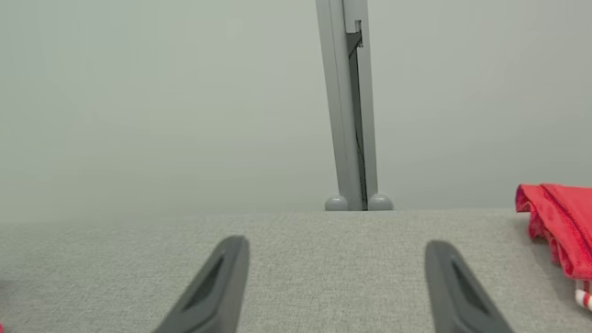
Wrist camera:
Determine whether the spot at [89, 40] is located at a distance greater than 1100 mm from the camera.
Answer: No
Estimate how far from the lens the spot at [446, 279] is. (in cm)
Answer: Roughly 9 cm from the viewpoint.
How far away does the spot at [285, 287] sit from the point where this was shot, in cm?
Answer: Looks like 31 cm.
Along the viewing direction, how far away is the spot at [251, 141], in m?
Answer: Close to 0.73 m.
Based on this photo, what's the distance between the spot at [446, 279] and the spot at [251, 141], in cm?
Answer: That's roughly 65 cm.
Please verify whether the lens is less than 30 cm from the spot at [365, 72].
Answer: No
